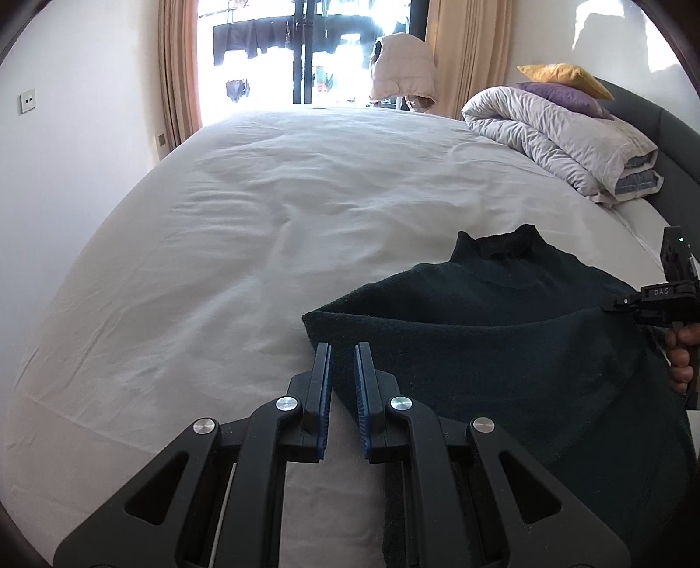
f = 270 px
### pixel (202, 291) vs pixel (538, 119), which is further away
pixel (538, 119)

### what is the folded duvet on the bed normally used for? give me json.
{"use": "keeping warm while sleeping"}

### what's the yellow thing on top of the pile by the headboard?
it's a yellow pillow.

### In terms of depth, which comes first from the camera: the white bed sheet near (262, 244) or the dark green sweater near (502, 349)?
the dark green sweater

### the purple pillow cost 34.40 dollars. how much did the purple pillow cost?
34.40 dollars

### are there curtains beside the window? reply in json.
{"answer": "yes"}

